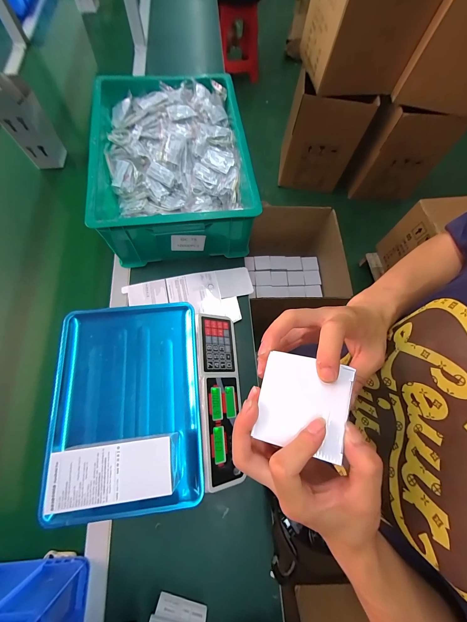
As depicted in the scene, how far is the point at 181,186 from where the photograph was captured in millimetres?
642

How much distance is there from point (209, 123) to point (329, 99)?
0.98 metres

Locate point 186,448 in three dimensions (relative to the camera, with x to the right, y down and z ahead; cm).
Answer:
(-8.0, 23.2, 42.0)

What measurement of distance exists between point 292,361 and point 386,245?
1523 mm

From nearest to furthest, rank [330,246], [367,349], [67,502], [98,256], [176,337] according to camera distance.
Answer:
[367,349] → [67,502] → [176,337] → [98,256] → [330,246]

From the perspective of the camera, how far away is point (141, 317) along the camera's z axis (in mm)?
483

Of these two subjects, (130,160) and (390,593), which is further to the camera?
(130,160)

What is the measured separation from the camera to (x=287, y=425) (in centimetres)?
19.8

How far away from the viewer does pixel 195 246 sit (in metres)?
0.63

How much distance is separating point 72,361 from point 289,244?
0.98 m

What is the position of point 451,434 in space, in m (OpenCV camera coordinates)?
(0.166, 0.095, 0.190)

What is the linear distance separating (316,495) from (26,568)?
565mm

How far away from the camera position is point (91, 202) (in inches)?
19.69

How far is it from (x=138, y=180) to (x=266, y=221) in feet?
1.93

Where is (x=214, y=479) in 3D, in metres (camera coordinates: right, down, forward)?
(-0.033, 0.291, 0.432)

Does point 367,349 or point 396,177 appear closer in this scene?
point 367,349

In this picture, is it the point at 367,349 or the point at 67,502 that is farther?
the point at 67,502

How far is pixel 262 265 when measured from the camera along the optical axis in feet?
3.83

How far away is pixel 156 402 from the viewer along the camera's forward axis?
0.45 m

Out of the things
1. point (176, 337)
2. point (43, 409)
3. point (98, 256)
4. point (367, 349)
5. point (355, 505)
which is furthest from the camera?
point (98, 256)

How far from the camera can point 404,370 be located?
232mm

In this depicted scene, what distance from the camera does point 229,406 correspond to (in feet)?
1.64

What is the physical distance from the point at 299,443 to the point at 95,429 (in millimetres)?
384
